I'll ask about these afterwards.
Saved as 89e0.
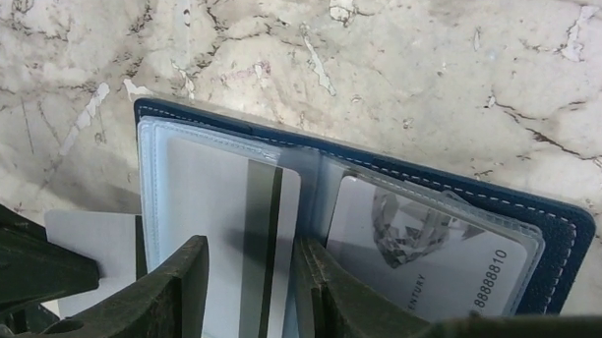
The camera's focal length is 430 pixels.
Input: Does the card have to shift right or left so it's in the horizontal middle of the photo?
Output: Left
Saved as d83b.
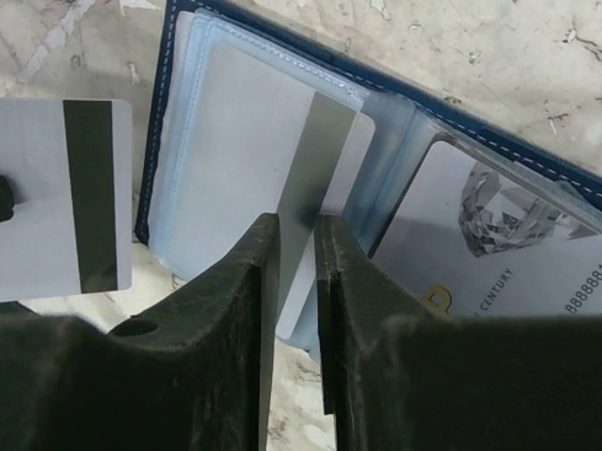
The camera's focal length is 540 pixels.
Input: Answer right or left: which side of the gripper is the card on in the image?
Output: Left
